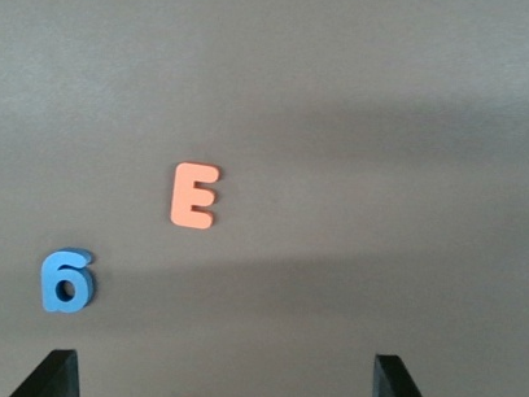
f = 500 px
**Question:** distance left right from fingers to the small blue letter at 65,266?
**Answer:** Just about 8.8 centimeters to the left.

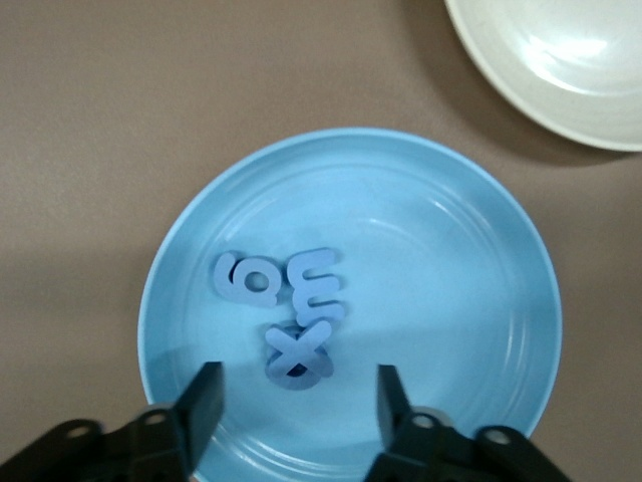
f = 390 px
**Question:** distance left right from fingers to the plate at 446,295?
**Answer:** Just about 7.3 centimeters to the right.

